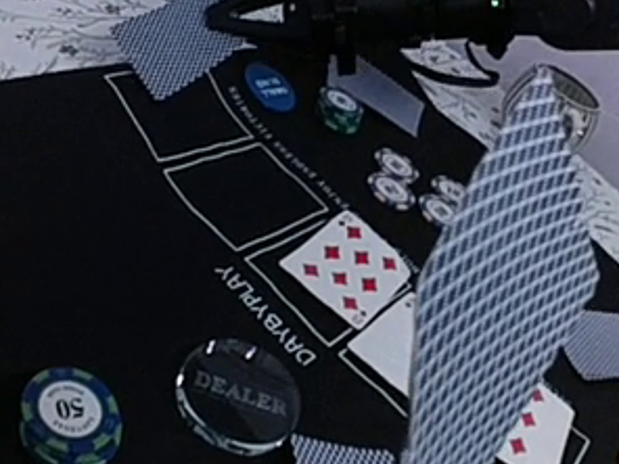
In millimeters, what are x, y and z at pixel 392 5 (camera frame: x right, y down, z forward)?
(52, -146, 442)

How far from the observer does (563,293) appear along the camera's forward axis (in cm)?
13.2

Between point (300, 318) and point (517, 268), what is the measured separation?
28.6cm

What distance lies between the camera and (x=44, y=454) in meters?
0.258

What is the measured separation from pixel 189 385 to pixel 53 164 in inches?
5.92

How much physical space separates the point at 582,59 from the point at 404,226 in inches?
18.16

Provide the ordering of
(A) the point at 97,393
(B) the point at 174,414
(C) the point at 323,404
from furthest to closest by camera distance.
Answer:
(C) the point at 323,404 > (B) the point at 174,414 > (A) the point at 97,393

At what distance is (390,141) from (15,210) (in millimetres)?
336

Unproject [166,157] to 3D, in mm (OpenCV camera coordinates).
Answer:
(-90, -45, 438)

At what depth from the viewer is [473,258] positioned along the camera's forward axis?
0.104 metres

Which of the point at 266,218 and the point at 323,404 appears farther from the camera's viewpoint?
the point at 266,218

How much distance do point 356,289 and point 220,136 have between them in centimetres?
14.4

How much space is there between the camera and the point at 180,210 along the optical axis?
41.4cm

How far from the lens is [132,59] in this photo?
17.29 inches

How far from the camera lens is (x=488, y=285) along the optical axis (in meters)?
0.109

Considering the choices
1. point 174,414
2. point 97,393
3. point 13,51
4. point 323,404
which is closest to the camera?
point 97,393

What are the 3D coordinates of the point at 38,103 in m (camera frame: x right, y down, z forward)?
(-0.162, -0.073, 0.400)

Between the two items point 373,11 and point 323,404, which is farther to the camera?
point 373,11

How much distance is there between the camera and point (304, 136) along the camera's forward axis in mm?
541

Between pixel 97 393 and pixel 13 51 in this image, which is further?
pixel 13 51

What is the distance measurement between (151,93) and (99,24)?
0.126 meters

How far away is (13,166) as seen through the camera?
1.192ft

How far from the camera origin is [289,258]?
0.424 metres
